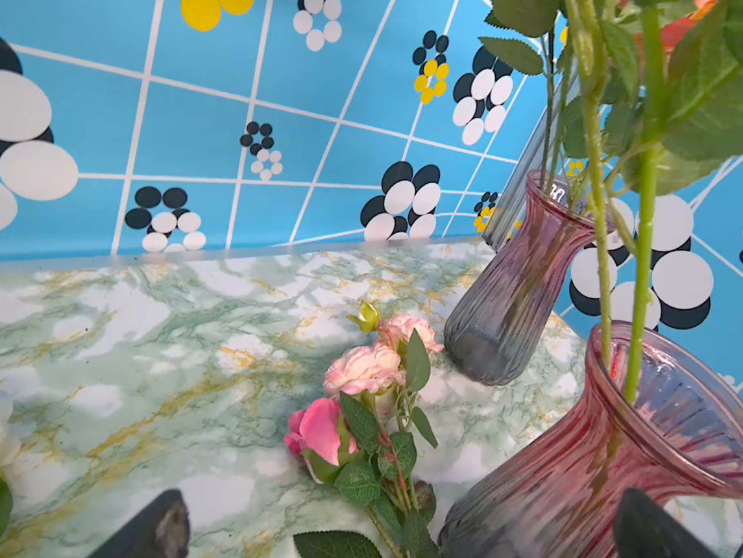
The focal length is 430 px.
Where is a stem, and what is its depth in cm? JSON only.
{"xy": [655, 56], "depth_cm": 13.2}
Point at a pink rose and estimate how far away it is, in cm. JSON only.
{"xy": [395, 330], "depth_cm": 44.4}
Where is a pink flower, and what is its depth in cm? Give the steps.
Pixel: (369, 367)
Edges: (324, 379), (400, 362)
Size in pixels = sqrt((400 - 324)^2 + (379 - 362)^2) = 78 px
Real size: about 7.1 cm
Depth = focal length * real size / size in pixels = 430 * 7.1 / 78 = 39.1 cm
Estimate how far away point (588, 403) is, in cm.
24.4
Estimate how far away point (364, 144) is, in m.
0.590
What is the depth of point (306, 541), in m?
0.308
